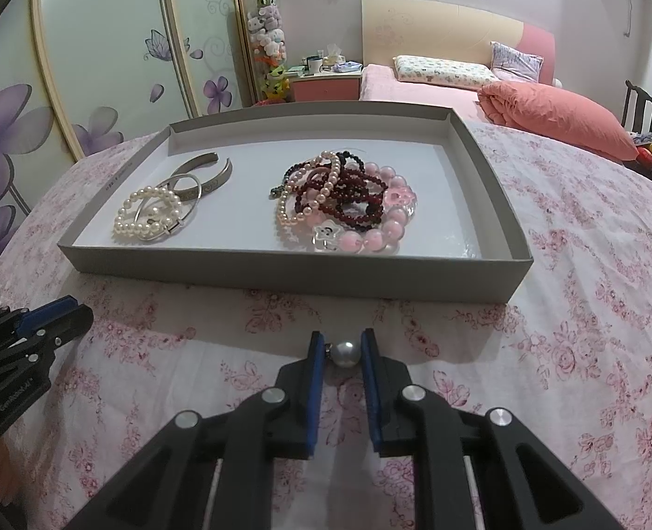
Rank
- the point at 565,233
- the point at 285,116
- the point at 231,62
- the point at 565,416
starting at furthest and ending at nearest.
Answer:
the point at 231,62
the point at 285,116
the point at 565,233
the point at 565,416

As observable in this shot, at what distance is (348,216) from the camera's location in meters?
0.170

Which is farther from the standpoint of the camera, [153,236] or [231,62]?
[231,62]

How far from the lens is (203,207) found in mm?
210

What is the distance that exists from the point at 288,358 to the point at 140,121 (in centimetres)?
137.5

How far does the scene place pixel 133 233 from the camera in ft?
0.661

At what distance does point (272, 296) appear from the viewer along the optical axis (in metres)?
0.151

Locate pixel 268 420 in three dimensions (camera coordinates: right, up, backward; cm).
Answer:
(-1.6, -4.2, -6.9)

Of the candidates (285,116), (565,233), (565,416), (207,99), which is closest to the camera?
(565,416)

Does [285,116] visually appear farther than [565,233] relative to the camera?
Yes

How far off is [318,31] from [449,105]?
1.223 metres

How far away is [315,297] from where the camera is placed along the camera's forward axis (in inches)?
5.81

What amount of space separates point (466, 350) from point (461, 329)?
0.012 metres

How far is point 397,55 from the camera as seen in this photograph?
5.143 ft

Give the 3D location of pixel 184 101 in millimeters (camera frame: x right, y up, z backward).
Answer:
(-787, 893, -1245)

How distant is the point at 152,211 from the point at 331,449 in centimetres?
23.0

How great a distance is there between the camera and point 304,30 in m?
1.563

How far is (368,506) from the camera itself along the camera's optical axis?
0.081 metres

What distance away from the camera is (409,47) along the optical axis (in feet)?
4.935

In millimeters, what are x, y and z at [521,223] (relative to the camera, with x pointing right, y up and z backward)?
(143, 32, -173)

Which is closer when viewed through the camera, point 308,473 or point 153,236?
point 308,473

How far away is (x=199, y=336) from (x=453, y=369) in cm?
12.8

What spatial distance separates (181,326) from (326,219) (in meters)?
0.106
